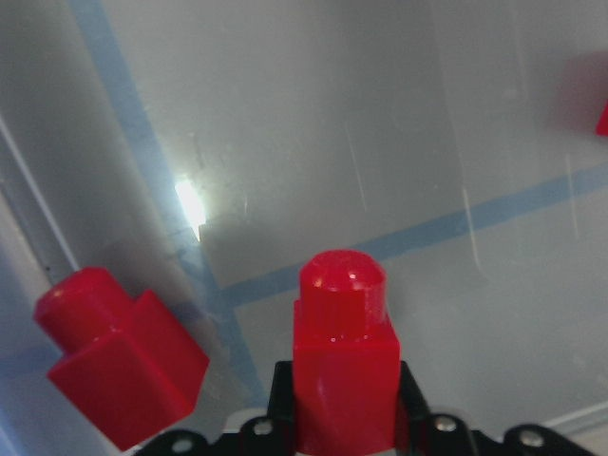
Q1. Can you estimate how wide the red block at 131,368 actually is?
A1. About 2.3 in

